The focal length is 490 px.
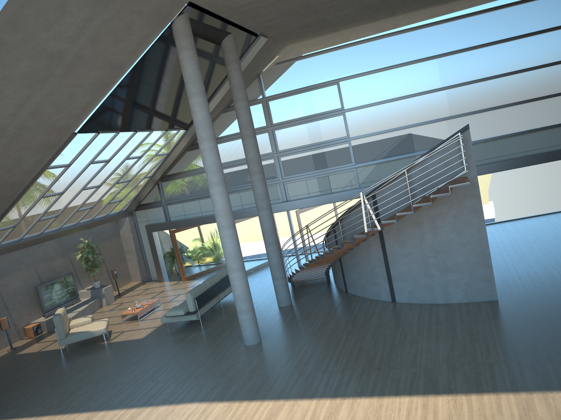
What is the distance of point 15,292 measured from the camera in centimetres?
1481

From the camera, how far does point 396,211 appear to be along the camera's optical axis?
10508 mm

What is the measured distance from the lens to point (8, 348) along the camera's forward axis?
14049 mm

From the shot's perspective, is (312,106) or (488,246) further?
(312,106)

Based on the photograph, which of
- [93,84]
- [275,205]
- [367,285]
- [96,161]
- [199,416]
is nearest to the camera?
[199,416]

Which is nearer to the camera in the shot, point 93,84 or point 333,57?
point 93,84

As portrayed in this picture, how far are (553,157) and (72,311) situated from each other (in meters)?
15.4

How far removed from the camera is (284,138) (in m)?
15.9

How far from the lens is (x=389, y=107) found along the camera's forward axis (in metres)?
15.0

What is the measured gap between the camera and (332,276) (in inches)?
565

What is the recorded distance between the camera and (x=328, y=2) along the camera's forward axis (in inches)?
456

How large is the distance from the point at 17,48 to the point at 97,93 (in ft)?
8.72

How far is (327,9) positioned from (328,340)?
26.3 feet

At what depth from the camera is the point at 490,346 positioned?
8.03m

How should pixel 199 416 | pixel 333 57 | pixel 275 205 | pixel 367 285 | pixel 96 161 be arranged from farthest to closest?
pixel 275 205 > pixel 333 57 > pixel 96 161 > pixel 367 285 > pixel 199 416

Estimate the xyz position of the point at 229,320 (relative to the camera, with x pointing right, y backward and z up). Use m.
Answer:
(-1.29, -12.34, -2.80)

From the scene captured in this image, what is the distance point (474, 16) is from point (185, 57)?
9253mm

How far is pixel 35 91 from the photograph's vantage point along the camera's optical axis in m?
8.59

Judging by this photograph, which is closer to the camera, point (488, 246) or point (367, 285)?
point (488, 246)

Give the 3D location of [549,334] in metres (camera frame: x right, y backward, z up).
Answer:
(4.45, -8.02, -2.06)

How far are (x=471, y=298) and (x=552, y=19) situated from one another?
360 inches

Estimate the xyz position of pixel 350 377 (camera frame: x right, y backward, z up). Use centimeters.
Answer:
(115, -800, -276)

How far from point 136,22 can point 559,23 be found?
11952 millimetres
